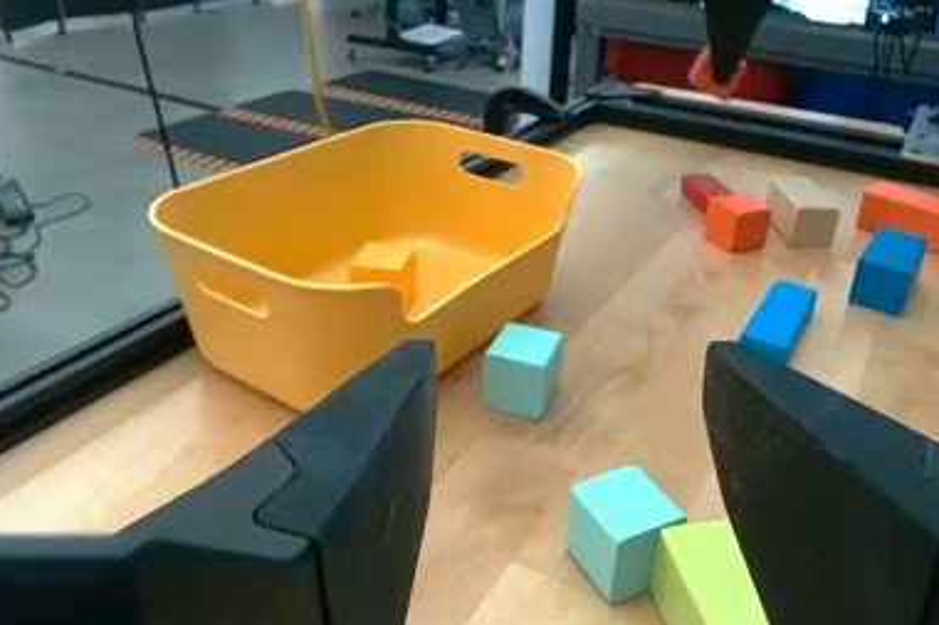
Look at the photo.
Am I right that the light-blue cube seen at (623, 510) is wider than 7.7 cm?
no
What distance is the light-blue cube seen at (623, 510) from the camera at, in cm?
Looks like 27.7 cm.
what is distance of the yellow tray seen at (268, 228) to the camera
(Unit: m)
Approximately 0.436 m.
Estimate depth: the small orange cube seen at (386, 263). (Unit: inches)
Somewhere near 19.1 in.
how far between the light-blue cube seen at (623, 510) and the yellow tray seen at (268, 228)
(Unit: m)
About 0.253 m, straight-line.
